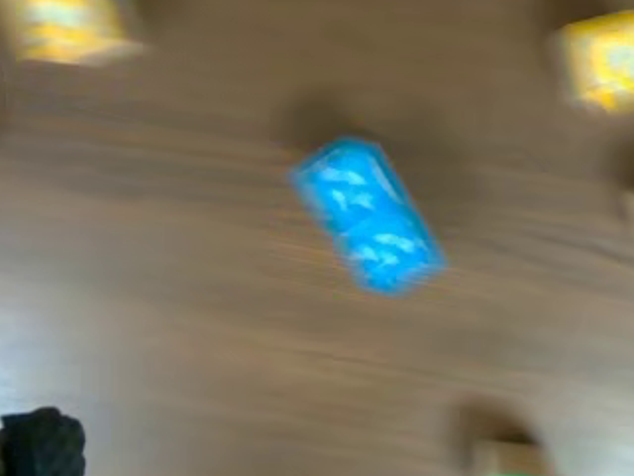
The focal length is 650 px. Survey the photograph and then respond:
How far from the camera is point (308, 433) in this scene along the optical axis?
1.060 ft

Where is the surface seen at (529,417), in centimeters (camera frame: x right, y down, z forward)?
(10.3, 8.7, 30.5)

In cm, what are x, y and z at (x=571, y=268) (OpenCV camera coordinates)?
(11.9, 1.4, 29.0)

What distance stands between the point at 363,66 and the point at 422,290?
0.107m

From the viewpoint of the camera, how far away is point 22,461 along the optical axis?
0.086 metres

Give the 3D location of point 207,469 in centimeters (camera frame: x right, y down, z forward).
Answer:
(-5.4, 11.5, 33.5)

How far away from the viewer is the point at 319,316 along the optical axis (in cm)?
31.2

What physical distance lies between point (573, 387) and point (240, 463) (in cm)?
16.8

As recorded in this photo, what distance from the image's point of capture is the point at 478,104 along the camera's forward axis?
0.929 feet

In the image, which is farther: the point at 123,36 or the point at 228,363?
the point at 228,363

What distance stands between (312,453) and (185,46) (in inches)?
8.01

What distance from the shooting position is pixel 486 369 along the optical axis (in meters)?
0.304

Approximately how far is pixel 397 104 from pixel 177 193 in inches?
4.37

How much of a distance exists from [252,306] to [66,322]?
93 millimetres

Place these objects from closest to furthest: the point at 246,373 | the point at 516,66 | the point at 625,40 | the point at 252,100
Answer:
1. the point at 625,40
2. the point at 516,66
3. the point at 252,100
4. the point at 246,373

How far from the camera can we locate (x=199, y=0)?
11.59 inches

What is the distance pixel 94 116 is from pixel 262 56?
3.31 inches

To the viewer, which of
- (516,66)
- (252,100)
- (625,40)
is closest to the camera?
(625,40)

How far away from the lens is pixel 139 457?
33.9cm

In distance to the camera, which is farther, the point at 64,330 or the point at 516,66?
the point at 64,330

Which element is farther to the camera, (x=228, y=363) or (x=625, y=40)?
(x=228, y=363)

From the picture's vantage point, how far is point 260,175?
30.4 centimetres

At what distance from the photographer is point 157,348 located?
1.073 ft
